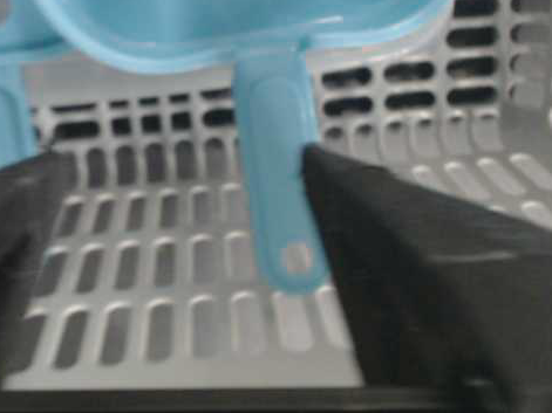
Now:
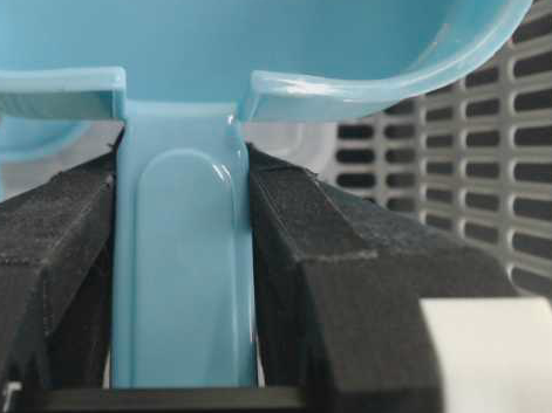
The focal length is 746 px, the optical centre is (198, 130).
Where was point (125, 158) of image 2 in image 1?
moved
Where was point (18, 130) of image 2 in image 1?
[33, 20]
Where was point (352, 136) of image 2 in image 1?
out of view
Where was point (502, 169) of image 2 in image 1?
out of view
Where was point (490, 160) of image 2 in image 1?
out of view
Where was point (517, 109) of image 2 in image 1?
out of view
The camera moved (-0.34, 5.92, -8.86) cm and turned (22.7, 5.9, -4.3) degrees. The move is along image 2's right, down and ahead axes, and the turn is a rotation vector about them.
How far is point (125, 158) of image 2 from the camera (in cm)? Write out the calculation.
Match in image 1: it moved, so can't triangulate
Depth ≈ 13.3 cm
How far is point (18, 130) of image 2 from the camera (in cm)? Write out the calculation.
Match in image 1: (33, 20)
Lens distortion: small
With the camera's turn undone = (33, 20) rotated by (-22.7, -5.9, 4.3) degrees = (-57, 305)
Disparity in y = 305 - 130 = 175 px
Pixels from centre = 305 - 130 = 175 px
Depth = (focal length · move down - pixels from centre · move ahead) / disparity = (746 · 5.92 - 175 · (-8.86)) / 175 = (4416.32 - (-1550.5)) / 175 = 5966.82 / 175 = 34.1 cm
